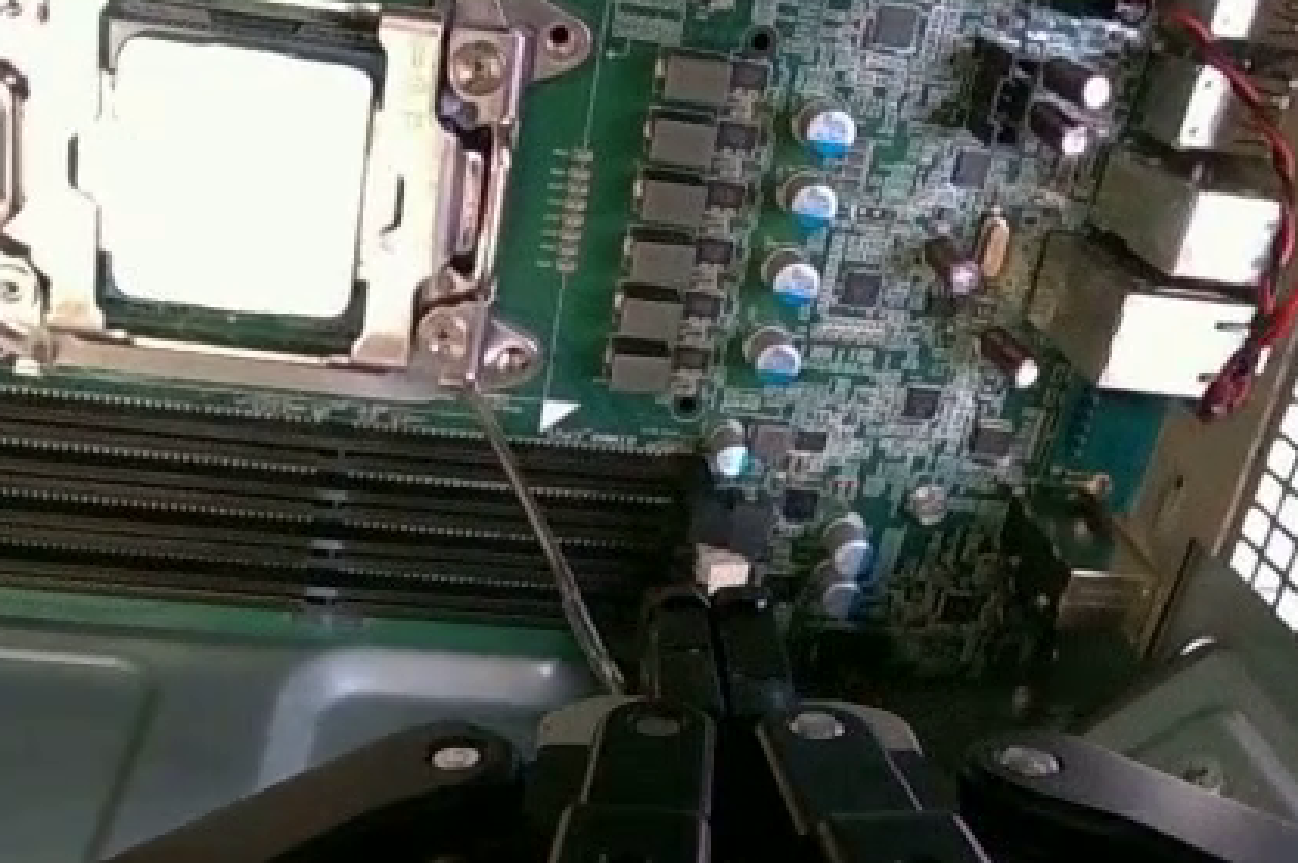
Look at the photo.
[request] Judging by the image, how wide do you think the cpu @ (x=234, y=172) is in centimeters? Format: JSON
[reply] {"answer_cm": 4.3}
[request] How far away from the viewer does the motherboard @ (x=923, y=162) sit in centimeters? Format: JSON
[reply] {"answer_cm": 20.8}
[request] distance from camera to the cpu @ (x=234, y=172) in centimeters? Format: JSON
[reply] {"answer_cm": 18.8}
